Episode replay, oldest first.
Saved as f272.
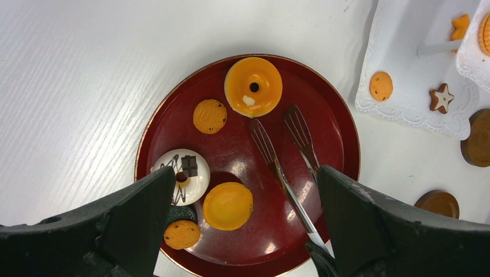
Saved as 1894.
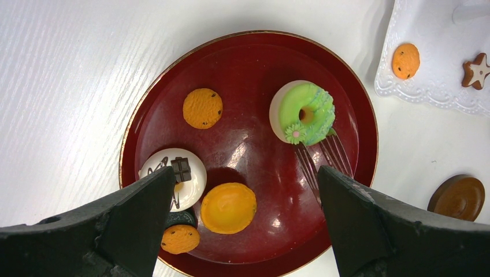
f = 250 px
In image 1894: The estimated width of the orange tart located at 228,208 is 6.2 centimeters.
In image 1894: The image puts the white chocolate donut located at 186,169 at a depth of 24.7 centimeters.
